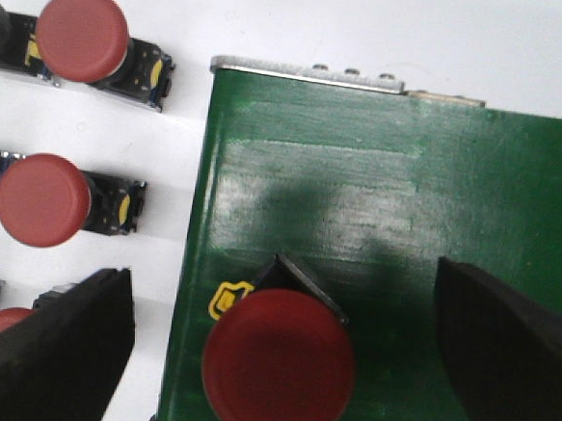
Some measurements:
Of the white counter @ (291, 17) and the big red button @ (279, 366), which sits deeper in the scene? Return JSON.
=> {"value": "white counter"}
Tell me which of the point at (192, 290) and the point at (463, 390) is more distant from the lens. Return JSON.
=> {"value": "point at (192, 290)"}
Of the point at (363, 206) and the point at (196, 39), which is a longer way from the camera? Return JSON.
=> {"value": "point at (196, 39)"}
